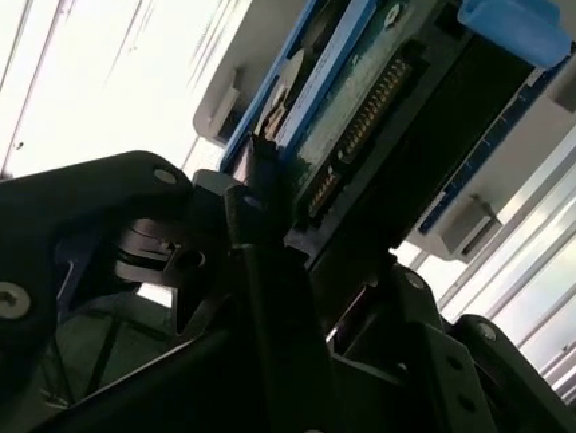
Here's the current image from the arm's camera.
- What is the distance between the camera and the spot at <299, 365>?
- Depth: 3.0 inches.
- What is the distance between the camera and the spot at <229, 229>?
- Depth: 4.2 inches.
- What is the distance between the camera and the spot at <268, 380>?
- Depth: 2.8 inches.
- What is the distance between the camera and the spot at <326, 409>?
- Depth: 2.8 inches.
- What is the distance between the camera and the spot at <119, 313>?
- Depth: 54.9 inches.
- What is the distance between the camera and the spot at <217, 326>?
- Depth: 3.6 inches.
- please estimate depth for the spot at <257, 46>
- Around 12.1 inches.
- Compute the norm of the vector from the spot at <268, 380> to the spot at <229, 229>.
- My estimate is 1.7 inches.
